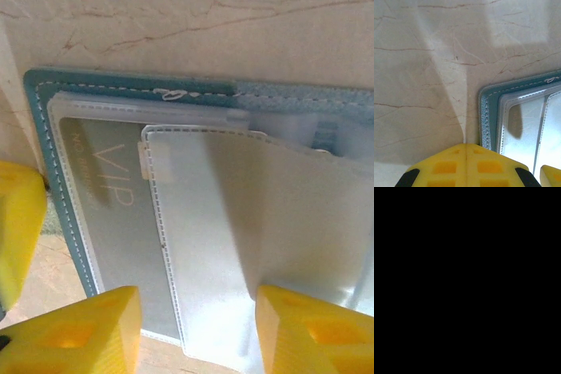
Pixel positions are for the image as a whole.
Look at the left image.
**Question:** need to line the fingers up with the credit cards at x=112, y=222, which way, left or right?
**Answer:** left

